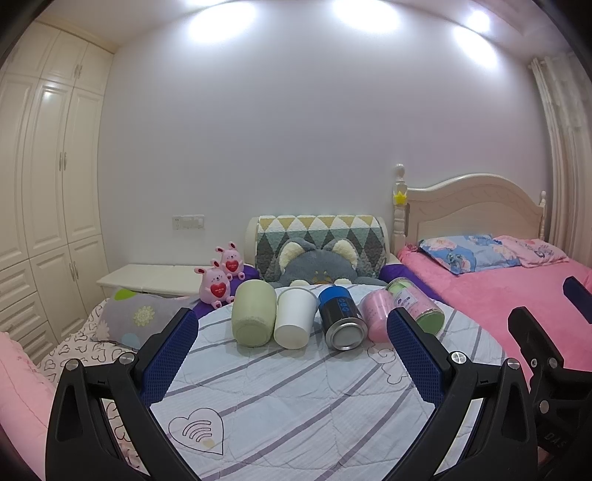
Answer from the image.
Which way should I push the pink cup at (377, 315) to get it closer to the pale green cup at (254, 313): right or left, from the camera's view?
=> left
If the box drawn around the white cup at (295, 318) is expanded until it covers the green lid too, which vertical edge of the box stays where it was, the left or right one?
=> left
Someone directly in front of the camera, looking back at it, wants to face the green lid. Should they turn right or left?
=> left
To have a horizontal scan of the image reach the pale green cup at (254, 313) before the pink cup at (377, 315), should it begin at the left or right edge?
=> left
